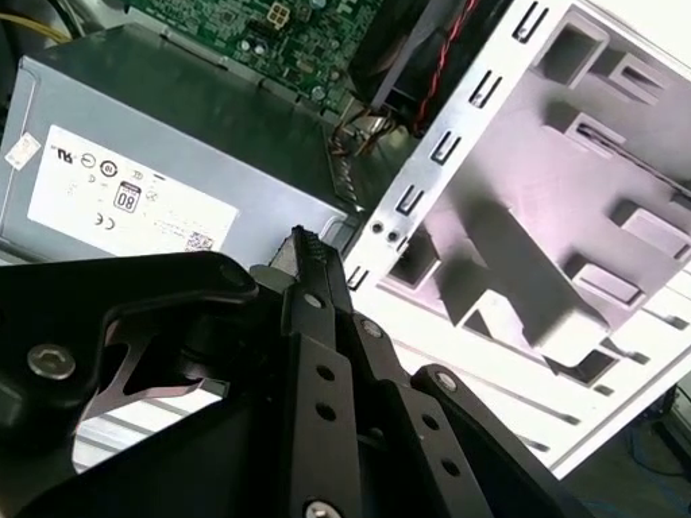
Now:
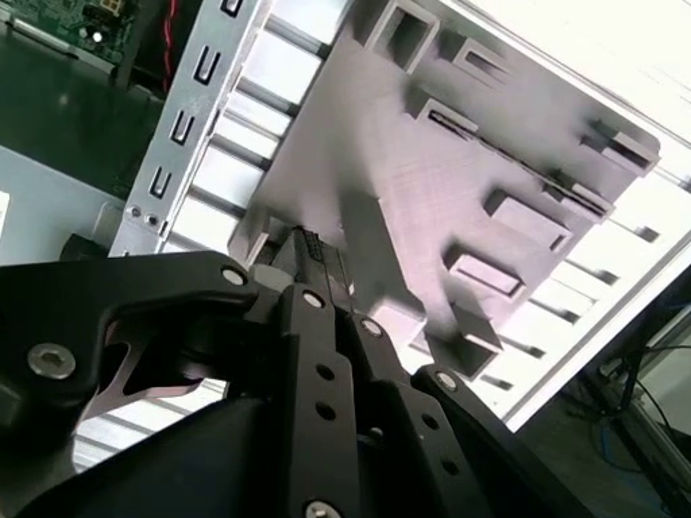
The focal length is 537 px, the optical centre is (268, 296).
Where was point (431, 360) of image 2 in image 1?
[536, 367]
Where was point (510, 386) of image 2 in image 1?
[611, 392]
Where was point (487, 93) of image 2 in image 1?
[629, 107]
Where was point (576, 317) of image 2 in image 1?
[685, 324]
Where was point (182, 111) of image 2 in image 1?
[449, 132]
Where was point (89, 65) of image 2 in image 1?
[237, 76]
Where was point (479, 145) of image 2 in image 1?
[620, 157]
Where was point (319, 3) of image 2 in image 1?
hidden
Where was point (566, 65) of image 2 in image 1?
out of view
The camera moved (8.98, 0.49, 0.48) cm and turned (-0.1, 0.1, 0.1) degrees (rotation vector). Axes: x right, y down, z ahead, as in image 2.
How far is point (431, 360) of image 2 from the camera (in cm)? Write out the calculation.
In image 1: (536, 367)
Lens distortion: small
Without the rotation = (536, 367) rotated by (0.1, -0.1, -0.1) degrees = (535, 366)
Parallax in x = 535 - 431 = 104 px
Pixels from centre = 535 - 268 = 267 px
Depth = (focal length * move right - pixels from centre * move ahead) / parallax = (537 * 8.98 - 267 * 0.48) / 104 = (4822.26 - 128.16) / 104 = 4694.1 / 104 = 45.1 cm
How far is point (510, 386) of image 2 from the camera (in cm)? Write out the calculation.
In image 1: (611, 392)
Lens distortion: small
Without the rotation = (611, 392) rotated by (0.1, -0.1, -0.1) degrees = (610, 390)
Parallax in x = 610 - 510 = 100 px
Pixels from centre = 610 - 268 = 342 px
Depth = (focal length * move right - pixels from centre * move ahead) / parallax = (537 * 8.98 - 342 * 0.48) / 100 = (4822.26 - 164.16) / 100 = 4658.1 / 100 = 46.6 cm
